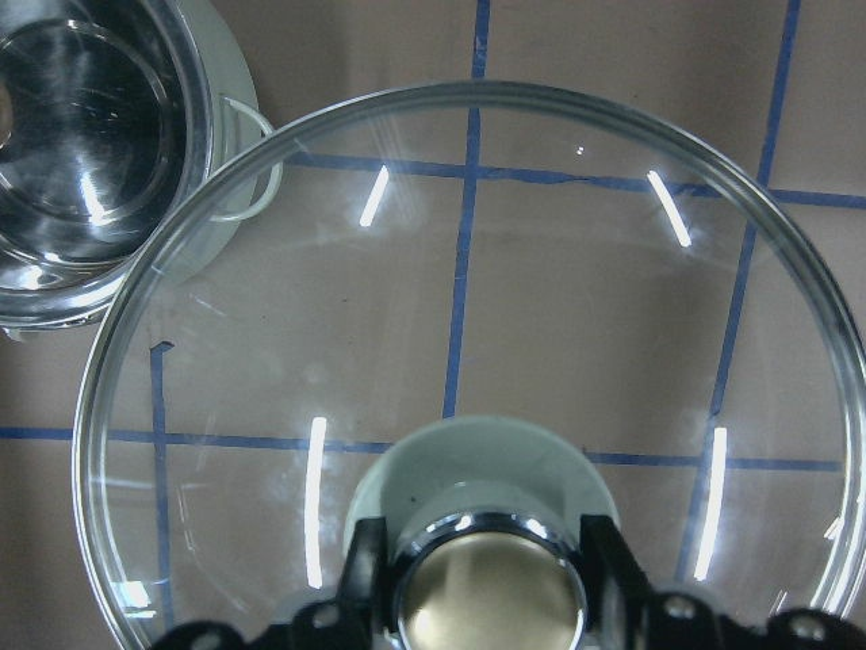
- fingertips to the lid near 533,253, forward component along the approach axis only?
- Something like 35.8 cm.
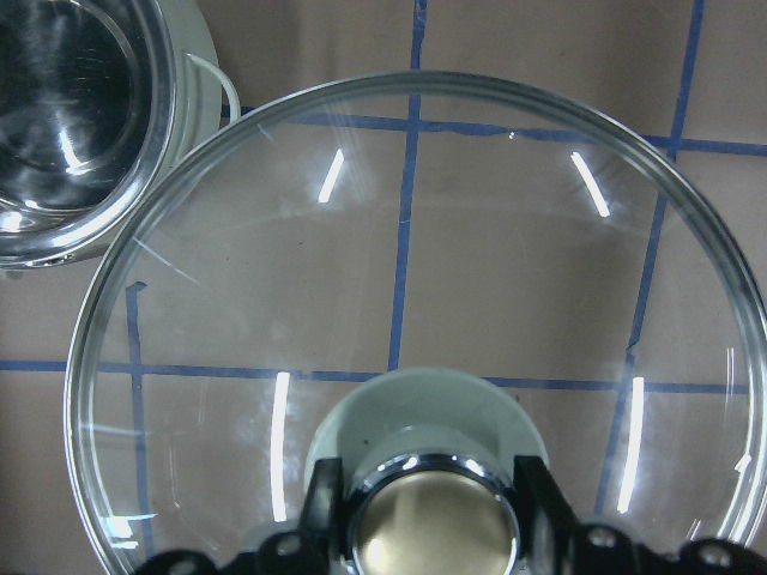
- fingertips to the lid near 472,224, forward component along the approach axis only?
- Something like 35.4 cm.
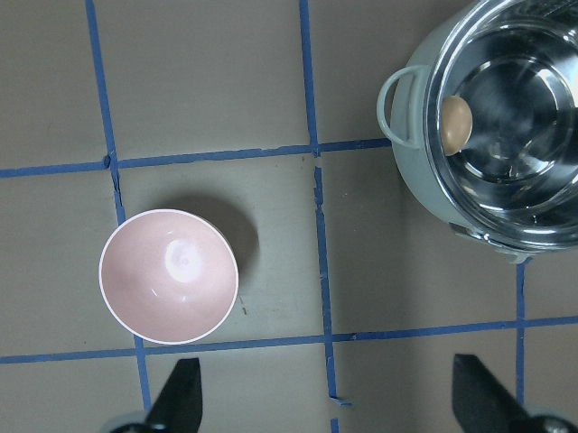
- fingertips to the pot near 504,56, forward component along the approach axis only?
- Something like 30.4 cm.
